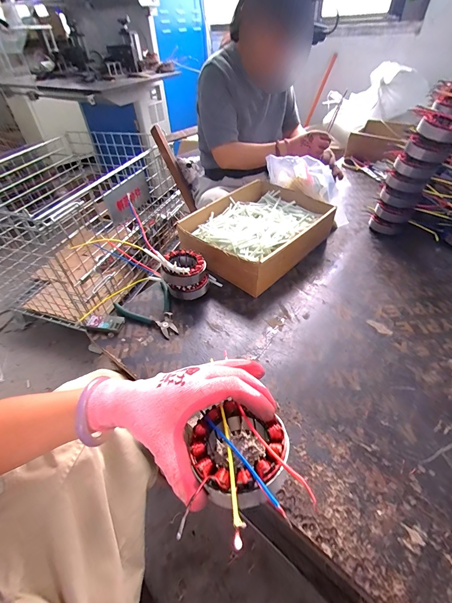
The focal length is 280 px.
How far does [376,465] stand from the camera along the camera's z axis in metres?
0.369

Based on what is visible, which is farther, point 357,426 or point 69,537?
point 357,426

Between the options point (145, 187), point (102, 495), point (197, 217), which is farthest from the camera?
point (145, 187)

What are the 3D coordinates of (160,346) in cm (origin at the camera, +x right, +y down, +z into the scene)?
(-11.9, 8.2, 51.1)

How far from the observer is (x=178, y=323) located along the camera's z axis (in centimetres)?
54.7

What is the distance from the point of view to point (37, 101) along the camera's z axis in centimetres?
167.2

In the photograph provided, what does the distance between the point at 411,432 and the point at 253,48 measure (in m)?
1.061

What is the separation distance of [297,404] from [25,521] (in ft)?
1.216

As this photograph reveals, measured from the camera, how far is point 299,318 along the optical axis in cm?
55.0

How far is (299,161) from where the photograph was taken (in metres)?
0.722

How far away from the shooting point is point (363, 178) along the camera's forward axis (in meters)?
0.983

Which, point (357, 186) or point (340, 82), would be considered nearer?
point (357, 186)

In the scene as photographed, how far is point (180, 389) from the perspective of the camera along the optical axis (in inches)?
10.06

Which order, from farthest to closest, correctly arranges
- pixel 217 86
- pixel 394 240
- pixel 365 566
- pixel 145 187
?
pixel 145 187 → pixel 217 86 → pixel 394 240 → pixel 365 566

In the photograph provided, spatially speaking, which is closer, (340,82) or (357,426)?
(357,426)

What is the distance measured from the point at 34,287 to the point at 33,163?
0.626 meters

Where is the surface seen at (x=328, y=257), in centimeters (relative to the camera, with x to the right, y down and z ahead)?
(25.0, -10.7, 68.8)

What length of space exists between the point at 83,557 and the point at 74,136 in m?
1.685

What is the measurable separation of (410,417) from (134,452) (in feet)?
1.350

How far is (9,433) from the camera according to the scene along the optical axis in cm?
29.3

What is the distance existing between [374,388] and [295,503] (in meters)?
0.208

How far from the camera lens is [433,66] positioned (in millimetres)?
1425

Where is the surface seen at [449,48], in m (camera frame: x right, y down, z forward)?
(1.081, -1.223, 1.365)
